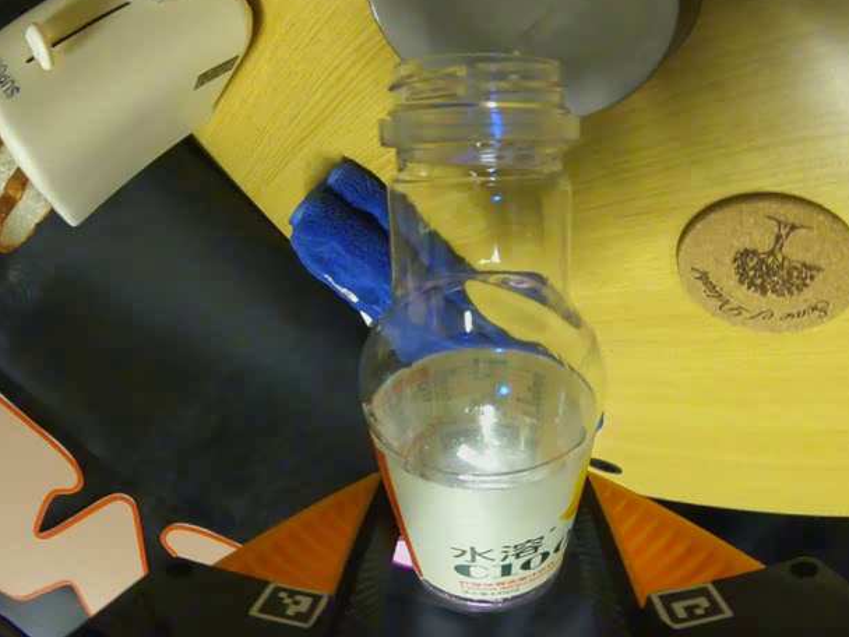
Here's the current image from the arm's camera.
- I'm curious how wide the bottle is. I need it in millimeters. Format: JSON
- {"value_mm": 49}
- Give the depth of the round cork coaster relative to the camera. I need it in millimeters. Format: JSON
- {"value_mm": 169}
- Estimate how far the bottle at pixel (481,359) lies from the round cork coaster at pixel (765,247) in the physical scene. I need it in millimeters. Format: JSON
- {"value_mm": 153}
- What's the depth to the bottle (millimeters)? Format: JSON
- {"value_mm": 87}
